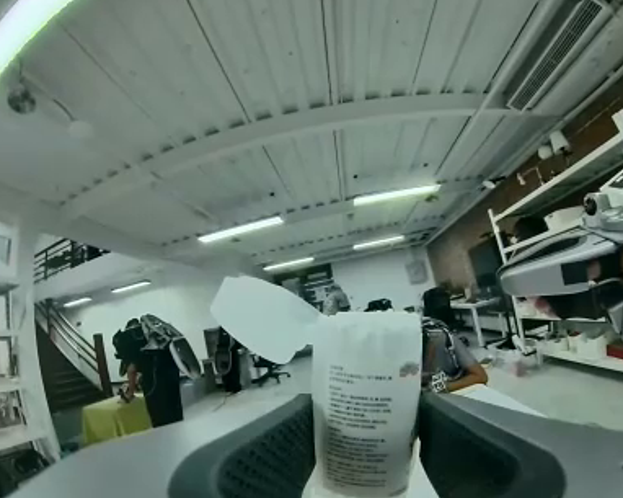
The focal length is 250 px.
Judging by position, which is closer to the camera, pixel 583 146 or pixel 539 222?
pixel 583 146

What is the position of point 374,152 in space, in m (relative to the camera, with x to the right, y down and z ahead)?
(0.773, -1.263, 3.062)

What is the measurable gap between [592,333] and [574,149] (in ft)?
6.940

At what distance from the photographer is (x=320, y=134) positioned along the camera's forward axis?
8.650 feet

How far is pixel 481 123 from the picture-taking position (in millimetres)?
2502

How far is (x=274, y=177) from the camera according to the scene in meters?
3.310

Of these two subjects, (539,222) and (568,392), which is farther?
(539,222)

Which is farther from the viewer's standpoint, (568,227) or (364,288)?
(364,288)

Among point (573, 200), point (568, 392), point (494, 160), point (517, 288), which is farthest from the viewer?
point (494, 160)

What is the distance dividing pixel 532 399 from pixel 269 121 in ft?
11.846

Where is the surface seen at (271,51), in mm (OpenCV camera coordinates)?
(-344, -1433, 1608)

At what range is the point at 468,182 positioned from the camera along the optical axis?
4.100m

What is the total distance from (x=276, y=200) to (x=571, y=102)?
13.453ft

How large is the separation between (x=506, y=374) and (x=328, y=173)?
11.599 ft

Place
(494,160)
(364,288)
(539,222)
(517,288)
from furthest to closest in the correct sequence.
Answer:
(364,288) > (494,160) > (539,222) > (517,288)

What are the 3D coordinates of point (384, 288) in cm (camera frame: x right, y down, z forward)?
(171.5, 93.0, 567.1)

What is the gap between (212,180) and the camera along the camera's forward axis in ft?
10.220

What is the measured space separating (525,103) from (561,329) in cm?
268.8

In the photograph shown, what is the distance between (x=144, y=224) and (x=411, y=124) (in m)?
4.051

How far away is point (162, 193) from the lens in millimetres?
3098

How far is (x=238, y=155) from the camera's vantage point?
108.60 inches

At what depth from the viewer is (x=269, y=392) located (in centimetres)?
418.6

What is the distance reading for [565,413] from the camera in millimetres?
1052
